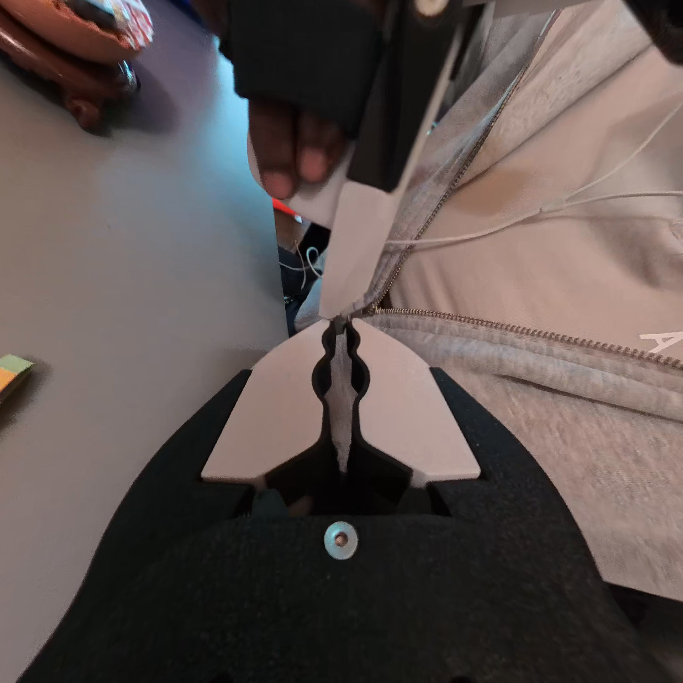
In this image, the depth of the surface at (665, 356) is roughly 0.13 m.
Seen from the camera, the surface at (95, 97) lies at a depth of 0.17 m.
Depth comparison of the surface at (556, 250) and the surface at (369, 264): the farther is the surface at (556, 250).
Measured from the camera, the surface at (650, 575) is 0.13 m away.
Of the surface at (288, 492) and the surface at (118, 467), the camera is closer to the surface at (288, 492).
